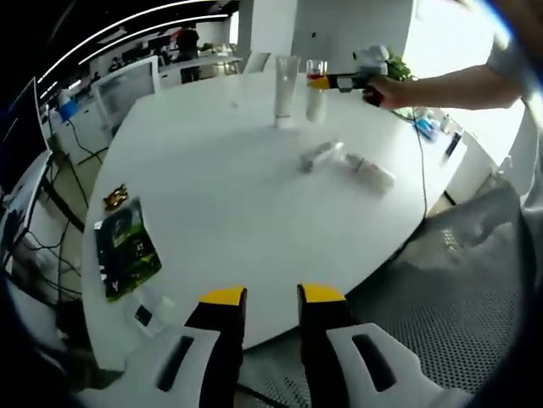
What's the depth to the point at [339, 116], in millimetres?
520 millimetres
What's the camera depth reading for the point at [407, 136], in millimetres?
533 millimetres
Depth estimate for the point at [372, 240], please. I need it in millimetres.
238 millimetres
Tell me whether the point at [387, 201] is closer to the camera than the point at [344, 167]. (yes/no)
yes
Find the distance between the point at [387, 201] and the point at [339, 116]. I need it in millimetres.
364 millimetres
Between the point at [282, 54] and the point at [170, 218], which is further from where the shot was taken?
the point at [282, 54]
